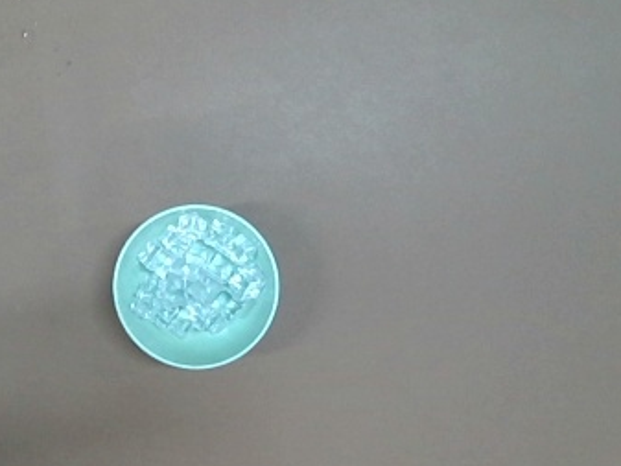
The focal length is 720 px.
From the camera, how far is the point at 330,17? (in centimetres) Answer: 62.5
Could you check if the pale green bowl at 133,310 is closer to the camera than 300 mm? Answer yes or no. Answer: no
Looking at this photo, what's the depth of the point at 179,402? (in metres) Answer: 0.626
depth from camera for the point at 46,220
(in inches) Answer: 23.6
